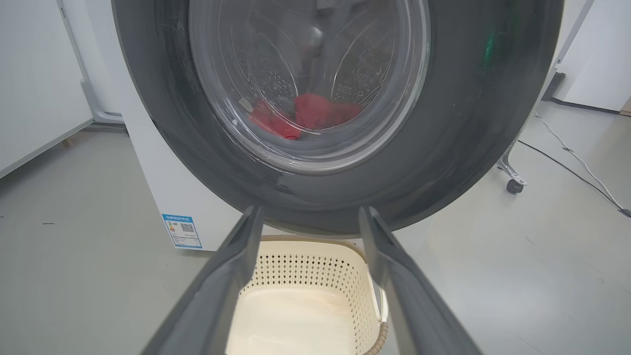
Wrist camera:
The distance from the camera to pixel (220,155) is 38 cm.
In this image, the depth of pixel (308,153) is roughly 40 cm.
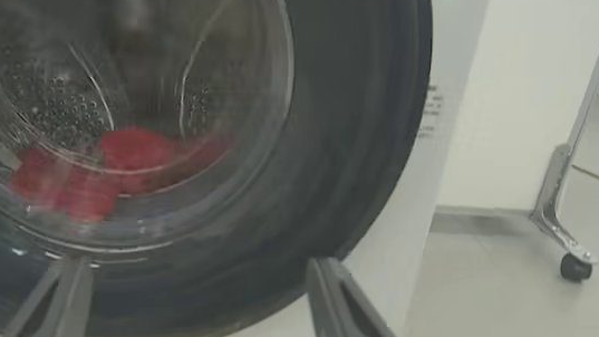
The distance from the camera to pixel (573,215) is 141 cm.
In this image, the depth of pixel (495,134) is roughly 116 cm.
